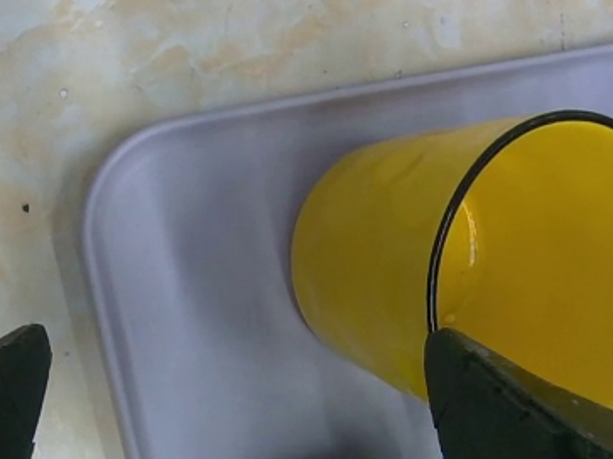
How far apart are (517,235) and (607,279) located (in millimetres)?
35

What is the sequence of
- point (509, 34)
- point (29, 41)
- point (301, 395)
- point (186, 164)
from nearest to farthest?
point (29, 41) → point (186, 164) → point (301, 395) → point (509, 34)

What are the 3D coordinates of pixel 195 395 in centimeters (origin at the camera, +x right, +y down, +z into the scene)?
(-3.8, 5.6, 21.9)

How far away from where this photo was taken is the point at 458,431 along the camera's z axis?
0.423 feet

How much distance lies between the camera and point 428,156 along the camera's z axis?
6.87 inches

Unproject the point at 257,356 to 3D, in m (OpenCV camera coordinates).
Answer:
(-0.017, 0.045, 0.229)

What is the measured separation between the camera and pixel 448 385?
0.136m

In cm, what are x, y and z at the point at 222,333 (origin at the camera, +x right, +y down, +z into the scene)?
(-2.9, 3.5, 22.2)

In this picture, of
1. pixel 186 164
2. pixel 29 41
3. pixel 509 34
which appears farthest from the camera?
pixel 509 34

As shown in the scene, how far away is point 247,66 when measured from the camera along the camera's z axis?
225 mm

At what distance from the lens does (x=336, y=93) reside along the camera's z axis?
22.9 centimetres

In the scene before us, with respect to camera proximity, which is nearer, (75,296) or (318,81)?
(75,296)

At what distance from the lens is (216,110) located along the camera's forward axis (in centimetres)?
22.1

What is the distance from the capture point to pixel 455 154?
16.4 cm

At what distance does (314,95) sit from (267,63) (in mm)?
20

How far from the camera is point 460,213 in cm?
25.2

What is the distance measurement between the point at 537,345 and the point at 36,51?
0.183 metres

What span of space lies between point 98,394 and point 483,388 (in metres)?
0.135

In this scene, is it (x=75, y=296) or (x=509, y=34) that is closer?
(x=75, y=296)

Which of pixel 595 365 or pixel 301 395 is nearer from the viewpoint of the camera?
pixel 595 365

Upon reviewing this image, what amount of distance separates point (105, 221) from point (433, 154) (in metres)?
0.100

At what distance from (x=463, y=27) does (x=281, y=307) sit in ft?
0.429

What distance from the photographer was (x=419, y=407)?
0.263 m
